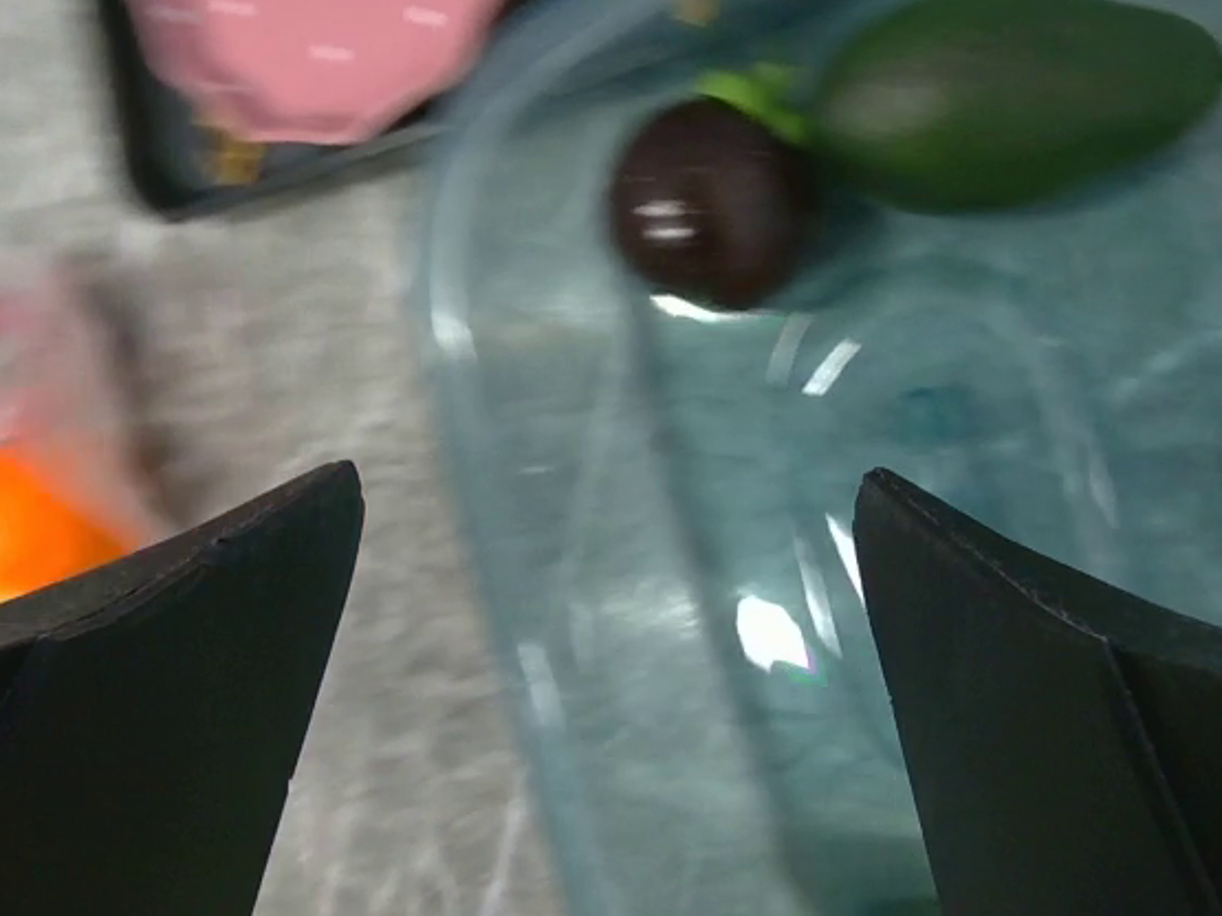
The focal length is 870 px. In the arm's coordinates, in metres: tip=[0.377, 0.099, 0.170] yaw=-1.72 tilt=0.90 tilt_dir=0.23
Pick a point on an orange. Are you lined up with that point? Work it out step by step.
Orange: pixel (14, 540)
Going straight down, the gripper lands at: (817, 414)
Error right in the picture ~ -0.318 m
Error up in the picture ~ -0.059 m
Picture right, in the arm's axes = (cos(yaw), sin(yaw)) = (cos(-1.72), sin(-1.72)) = (-0.149, -0.989)
Picture up, in the arm's axes = (-sin(yaw), cos(yaw)) = (0.989, -0.149)
Move = error right * picture right + error up * picture up = -0.318 * (-0.149, -0.989) + (-0.059) * (0.989, -0.149) = (-0.011, 0.323) m
Target = tip + move = (0.377, 0.099) + (-0.011, 0.323) = (0.366, 0.422) m
Length of the move = sqrt((-0.011)**2 + 0.323**2) = 0.323 m
Lined up (within 0.02 m)? 0.323 >= 0.02, so no
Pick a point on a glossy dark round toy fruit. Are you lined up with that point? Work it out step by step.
Glossy dark round toy fruit: pixel (710, 190)
Going straight down, the gripper lands at: (817, 414)
Error right in the picture ~ -0.015 m
Error up in the picture ~ 0.066 m
Picture right, in the arm's axes = (cos(yaw), sin(yaw)) = (cos(-1.72), sin(-1.72)) = (-0.149, -0.989)
Picture up, in the arm's axes = (-sin(yaw), cos(yaw)) = (0.989, -0.149)
Move = error right * picture right + error up * picture up = -0.015 * (-0.149, -0.989) + 0.066 * (0.989, -0.149) = (0.068, 0.005) m
Target = tip + move = (0.377, 0.099) + (0.068, 0.005) = (0.445, 0.104) m
Length of the move = sqrt(0.068**2 + 0.005**2) = 0.068 m
Lined up (within 0.02 m)? 0.068 >= 0.02, so no
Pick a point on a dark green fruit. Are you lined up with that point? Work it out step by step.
Dark green fruit: pixel (983, 95)
Going straight down, the gripper lands at: (817, 414)
Error right in the picture ~ 0.054 m
Error up in the picture ~ 0.085 m
Picture right, in the arm's axes = (cos(yaw), sin(yaw)) = (cos(-1.72), sin(-1.72)) = (-0.149, -0.989)
Picture up, in the arm's axes = (-sin(yaw), cos(yaw)) = (0.989, -0.149)
Move = error right * picture right + error up * picture up = 0.054 * (-0.149, -0.989) + 0.085 * (0.989, -0.149) = (0.076, -0.066) m
Target = tip + move = (0.377, 0.099) + (0.076, -0.066) = (0.453, 0.033) m
Length of the move = sqrt(0.076**2 + (-0.066)**2) = 0.101 m
Lined up (within 0.02 m)? 0.101 >= 0.02, so no
